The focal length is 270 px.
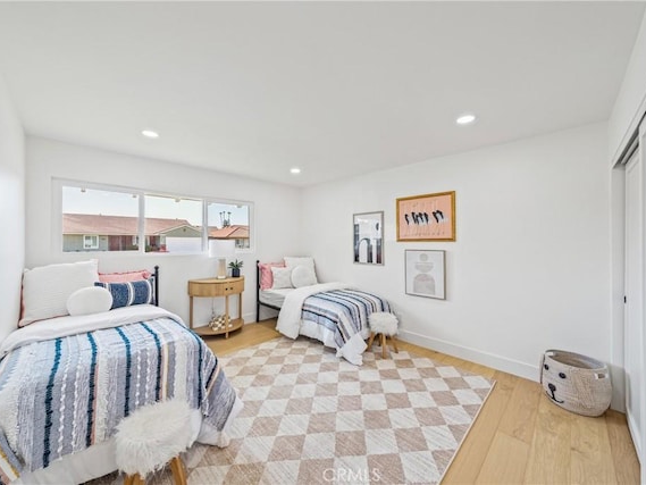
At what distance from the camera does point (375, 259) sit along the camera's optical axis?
381 cm

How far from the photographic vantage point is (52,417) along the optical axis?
1237mm

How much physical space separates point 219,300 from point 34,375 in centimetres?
260

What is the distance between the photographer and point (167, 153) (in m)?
3.03

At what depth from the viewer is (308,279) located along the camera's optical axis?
424cm

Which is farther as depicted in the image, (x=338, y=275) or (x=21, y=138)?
(x=338, y=275)

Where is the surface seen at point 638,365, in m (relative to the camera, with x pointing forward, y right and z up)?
(1.74, 1.97, -0.77)

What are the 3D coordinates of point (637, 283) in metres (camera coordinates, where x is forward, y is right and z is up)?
(1.76, 1.99, -0.26)

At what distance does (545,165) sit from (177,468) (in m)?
3.52

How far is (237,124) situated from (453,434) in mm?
2850

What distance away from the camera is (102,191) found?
118 inches

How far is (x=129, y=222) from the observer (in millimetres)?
3179

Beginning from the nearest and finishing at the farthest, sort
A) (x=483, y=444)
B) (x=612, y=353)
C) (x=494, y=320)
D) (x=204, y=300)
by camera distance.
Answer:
(x=483, y=444) → (x=612, y=353) → (x=494, y=320) → (x=204, y=300)

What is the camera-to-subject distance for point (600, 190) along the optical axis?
226 cm

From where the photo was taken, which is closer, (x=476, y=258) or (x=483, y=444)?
(x=483, y=444)

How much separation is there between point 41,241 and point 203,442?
8.35ft

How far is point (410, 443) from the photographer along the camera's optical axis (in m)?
1.76

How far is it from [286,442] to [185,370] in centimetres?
80

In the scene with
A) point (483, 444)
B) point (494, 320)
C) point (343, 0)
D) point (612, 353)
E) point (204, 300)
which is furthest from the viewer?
point (204, 300)

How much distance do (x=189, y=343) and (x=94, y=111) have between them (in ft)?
6.34

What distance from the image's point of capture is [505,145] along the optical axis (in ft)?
8.98

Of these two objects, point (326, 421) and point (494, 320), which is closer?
point (326, 421)

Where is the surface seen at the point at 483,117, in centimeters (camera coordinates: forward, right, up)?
(219, 128, 100)
